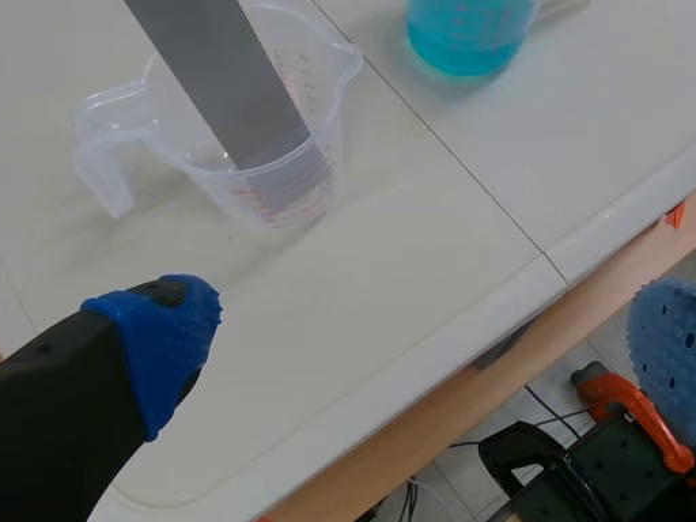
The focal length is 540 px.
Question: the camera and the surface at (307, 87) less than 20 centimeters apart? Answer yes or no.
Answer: no

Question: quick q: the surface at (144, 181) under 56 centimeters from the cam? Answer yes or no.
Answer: yes

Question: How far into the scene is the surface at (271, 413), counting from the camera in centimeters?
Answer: 27.0 centimeters

